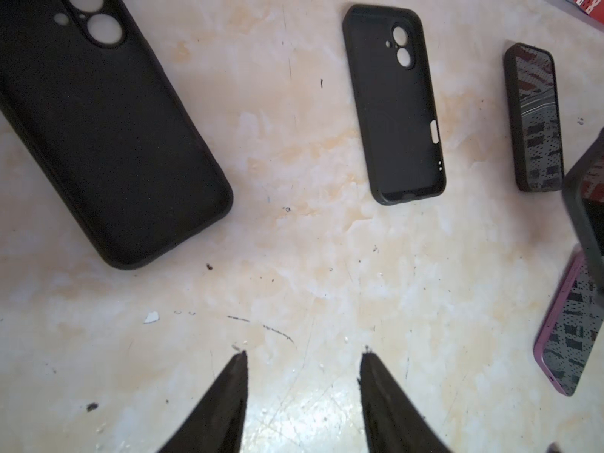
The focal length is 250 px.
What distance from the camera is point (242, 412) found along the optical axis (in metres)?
0.10

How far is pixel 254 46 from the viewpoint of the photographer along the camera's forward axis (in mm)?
176

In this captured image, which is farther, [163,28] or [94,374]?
[163,28]

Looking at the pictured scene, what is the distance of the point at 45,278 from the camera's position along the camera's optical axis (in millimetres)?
130

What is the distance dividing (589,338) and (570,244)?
100 mm

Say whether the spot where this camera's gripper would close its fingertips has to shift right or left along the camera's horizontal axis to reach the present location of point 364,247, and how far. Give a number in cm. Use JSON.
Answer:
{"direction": "right", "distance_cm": 4.9}

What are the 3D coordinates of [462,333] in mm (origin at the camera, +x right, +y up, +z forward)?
(144, -89, 229)

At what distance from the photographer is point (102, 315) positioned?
0.449ft

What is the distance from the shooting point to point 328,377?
0.18 meters

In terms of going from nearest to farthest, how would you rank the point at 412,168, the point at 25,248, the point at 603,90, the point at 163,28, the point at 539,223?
the point at 25,248, the point at 163,28, the point at 412,168, the point at 539,223, the point at 603,90

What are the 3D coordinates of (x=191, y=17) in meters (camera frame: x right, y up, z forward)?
(-0.070, 0.125, 0.162)

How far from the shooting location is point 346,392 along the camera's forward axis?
7.27 inches

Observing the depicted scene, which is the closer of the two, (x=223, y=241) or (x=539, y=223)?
(x=223, y=241)

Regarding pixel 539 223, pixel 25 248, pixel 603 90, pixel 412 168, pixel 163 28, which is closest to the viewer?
pixel 25 248

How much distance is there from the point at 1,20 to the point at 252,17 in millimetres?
131

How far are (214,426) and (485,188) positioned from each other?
0.947 feet

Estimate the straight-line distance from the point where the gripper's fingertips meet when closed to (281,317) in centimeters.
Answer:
7.8

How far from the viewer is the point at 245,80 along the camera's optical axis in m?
0.17

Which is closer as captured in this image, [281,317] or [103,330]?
[103,330]

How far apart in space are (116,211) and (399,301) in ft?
0.66

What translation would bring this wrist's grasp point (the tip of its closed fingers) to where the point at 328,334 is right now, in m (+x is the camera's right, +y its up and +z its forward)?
(0.019, -0.022, 0.088)

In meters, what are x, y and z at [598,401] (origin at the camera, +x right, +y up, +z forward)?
(0.351, -0.194, 0.300)

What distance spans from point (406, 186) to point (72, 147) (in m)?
0.22

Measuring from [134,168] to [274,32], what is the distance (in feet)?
0.43

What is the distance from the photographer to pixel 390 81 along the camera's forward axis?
214 mm

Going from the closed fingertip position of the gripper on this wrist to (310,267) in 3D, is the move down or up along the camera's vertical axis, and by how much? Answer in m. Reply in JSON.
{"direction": "up", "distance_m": 0.023}

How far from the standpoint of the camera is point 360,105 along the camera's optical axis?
20.1 cm
